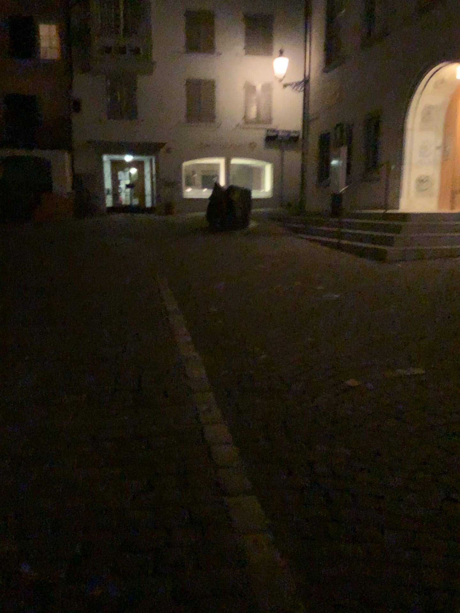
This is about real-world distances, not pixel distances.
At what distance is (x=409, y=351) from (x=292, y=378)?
1060 millimetres

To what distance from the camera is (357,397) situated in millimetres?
3146

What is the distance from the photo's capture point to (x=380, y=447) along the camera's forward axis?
256cm

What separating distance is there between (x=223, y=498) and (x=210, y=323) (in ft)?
8.40

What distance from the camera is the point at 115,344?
156 inches

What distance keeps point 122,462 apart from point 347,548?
106 centimetres

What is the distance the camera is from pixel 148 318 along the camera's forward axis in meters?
4.71

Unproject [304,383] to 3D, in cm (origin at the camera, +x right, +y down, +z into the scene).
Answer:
(49, 55, 336)

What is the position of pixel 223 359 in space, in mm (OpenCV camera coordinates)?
(-46, 439, 3787)

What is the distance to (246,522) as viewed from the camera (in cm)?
201

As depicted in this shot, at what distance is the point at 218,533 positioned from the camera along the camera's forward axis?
1933 millimetres

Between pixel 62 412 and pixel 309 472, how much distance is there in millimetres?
1393

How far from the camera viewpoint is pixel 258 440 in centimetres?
263

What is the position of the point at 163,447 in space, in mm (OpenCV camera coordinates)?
(-325, 727, 2516)

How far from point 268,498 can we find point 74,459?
90 cm

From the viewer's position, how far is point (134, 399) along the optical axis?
3047 mm

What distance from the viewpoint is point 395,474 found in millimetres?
2332

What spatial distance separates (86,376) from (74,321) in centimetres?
129
